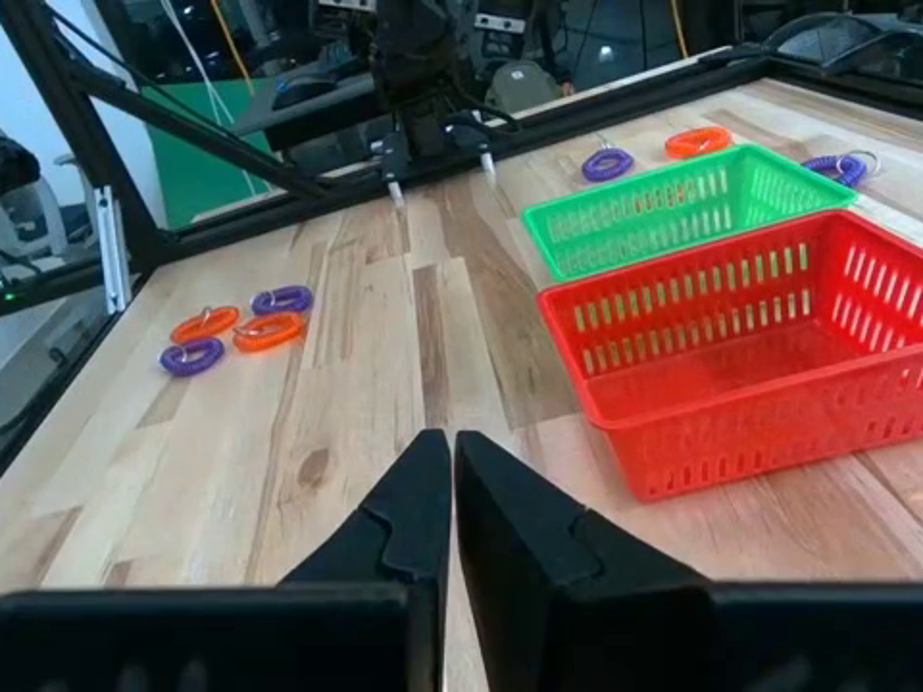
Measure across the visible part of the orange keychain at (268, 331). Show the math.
Physical size ≈ 6.0 cm
Endpoints: (233, 343), (302, 320)
Size in the image = √((302 - 233)² + (343 - 320)²) = 73 px
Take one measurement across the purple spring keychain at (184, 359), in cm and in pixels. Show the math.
Physical size ≈ 5.3 cm
Endpoints: (163, 367), (223, 347)
Size in the image = √((223 - 163)² + (367 - 347)²) = 63 px
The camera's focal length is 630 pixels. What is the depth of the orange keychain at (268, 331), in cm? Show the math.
Distance from the camera = focal length · physical size / size in the image = 630 · 6.0 / 73 = 51.8 cm
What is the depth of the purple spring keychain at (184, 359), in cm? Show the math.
Distance from the camera = focal length · physical size / size in the image = 630 · 5.3 / 63 = 53.0 cm
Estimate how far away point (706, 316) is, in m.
0.330
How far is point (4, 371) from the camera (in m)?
2.536
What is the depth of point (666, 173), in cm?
39.0
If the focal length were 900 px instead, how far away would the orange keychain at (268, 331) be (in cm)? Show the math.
Distance from the camera = focal length · physical size / size in the image = 900 · 6.0 / 73 = 74.0 cm
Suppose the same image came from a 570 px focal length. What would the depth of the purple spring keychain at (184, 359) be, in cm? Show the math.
Distance from the camera = focal length · physical size / size in the image = 570 · 5.3 / 63 = 48.0 cm
